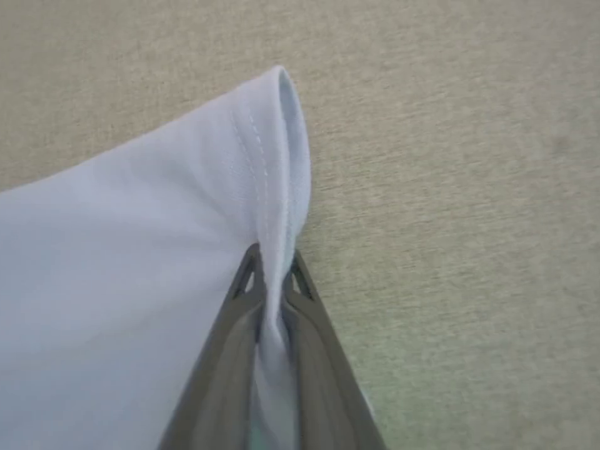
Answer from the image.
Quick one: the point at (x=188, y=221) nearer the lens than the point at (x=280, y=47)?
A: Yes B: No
A
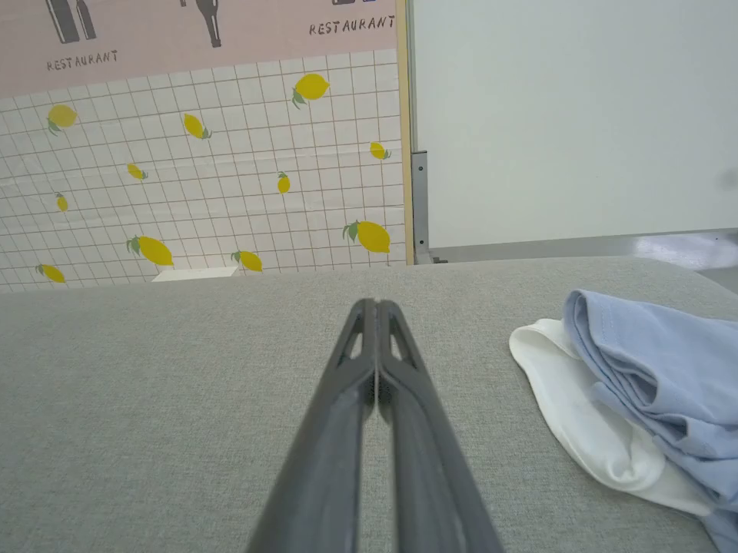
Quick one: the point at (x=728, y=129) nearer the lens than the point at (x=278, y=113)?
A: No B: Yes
A
